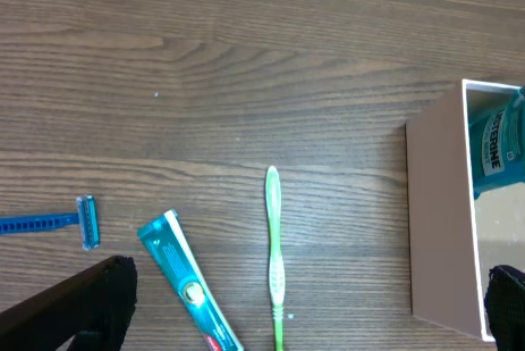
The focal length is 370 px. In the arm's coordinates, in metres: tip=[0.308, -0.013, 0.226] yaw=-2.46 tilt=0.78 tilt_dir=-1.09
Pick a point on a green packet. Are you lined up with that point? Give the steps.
Green packet: at (161, 235)
Where the gripper would land if lowered vertically: (254, 266)
Error right in the image ~ -0.078 m
Error up in the image ~ 0.023 m
Image right, in the arm's axes = (cos(yaw), sin(yaw)) = (cos(-2.46), sin(-2.46)) = (-0.777, -0.630)
Image up, in the arm's axes = (-sin(yaw), cos(yaw)) = (0.630, -0.777)
Move = error right * image right + error up * image up = -0.078 * (-0.777, -0.630) + 0.023 * (0.630, -0.777) = (0.075, 0.031) m
New position = tip + move = (0.308, -0.013) + (0.075, 0.031) = (0.383, 0.018) m
Length of the move = sqrt(0.075**2 + 0.031**2) = 0.081 m
Lined up (within 0.02 m)? 0.081 >= 0.02, so no
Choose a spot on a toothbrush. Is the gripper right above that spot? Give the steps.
Toothbrush: at (277, 275)
Where the gripper would land if lowered vertically: (254, 266)
Error right in the image ~ 0.019 m
Error up in the image ~ -0.007 m
Image right, in the arm's axes = (cos(yaw), sin(yaw)) = (cos(-2.46), sin(-2.46)) = (-0.777, -0.630)
Image up, in the arm's axes = (-sin(yaw), cos(yaw)) = (0.630, -0.777)
Move = error right * image right + error up * image up = 0.019 * (-0.777, -0.630) + (-0.007) * (0.630, -0.777) = (-0.019, -0.007) m
New position = tip + move = (0.308, -0.013) + (-0.019, -0.007) = (0.289, -0.020) m
Length of the move = sqrt((-0.019)**2 + (-0.007)**2) = 0.02025 m
Lined up (within 0.02 m)? 0.02025 >= 0.02, so no
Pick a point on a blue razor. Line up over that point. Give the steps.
Blue razor: at (37, 222)
Where the gripper would land if lowered vertically: (254, 266)
Error right in the image ~ -0.175 m
Error up in the image ~ 0.031 m
Image right, in the arm's axes = (cos(yaw), sin(yaw)) = (cos(-2.46), sin(-2.46)) = (-0.777, -0.630)
Image up, in the arm's axes = (-sin(yaw), cos(yaw)) = (0.630, -0.777)
Move = error right * image right + error up * image up = -0.175 * (-0.777, -0.630) + 0.031 * (0.630, -0.777) = (0.156, 0.086) m
New position = tip + move = (0.308, -0.013) + (0.156, 0.086) = (0.464, 0.073) m
Length of the move = sqrt(0.156**2 + 0.086**2) = 0.178 m
Lined up before moving (within 0.02 m)? 0.178 >= 0.02, so no
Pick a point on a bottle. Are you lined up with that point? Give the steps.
Bottle: at (524, 135)
Where the gripper would land if lowered vertically: (254, 266)
Error right in the image ~ 0.174 m
Error up in the image ~ 0.089 m
Image right, in the arm's axes = (cos(yaw), sin(yaw)) = (cos(-2.46), sin(-2.46)) = (-0.777, -0.630)
Image up, in the arm's axes = (-sin(yaw), cos(yaw)) = (0.630, -0.777)
Move = error right * image right + error up * image up = 0.174 * (-0.777, -0.630) + 0.089 * (0.630, -0.777) = (-0.079, -0.179) m
New position = tip + move = (0.308, -0.013) + (-0.079, -0.179) = (0.229, -0.192) m
Length of the move = sqrt((-0.079)**2 + (-0.179)**2) = 0.196 m
Lined up (within 0.02 m)? 0.196 >= 0.02, so no
